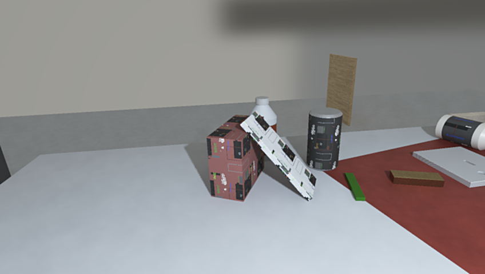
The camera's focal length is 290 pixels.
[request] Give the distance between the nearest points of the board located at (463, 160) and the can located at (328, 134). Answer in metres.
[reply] 0.18
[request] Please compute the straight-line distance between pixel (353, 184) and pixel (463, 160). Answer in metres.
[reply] 0.27
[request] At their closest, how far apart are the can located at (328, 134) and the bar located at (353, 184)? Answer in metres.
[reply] 0.03
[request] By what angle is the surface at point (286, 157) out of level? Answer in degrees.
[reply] 47
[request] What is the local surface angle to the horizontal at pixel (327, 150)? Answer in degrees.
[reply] 90
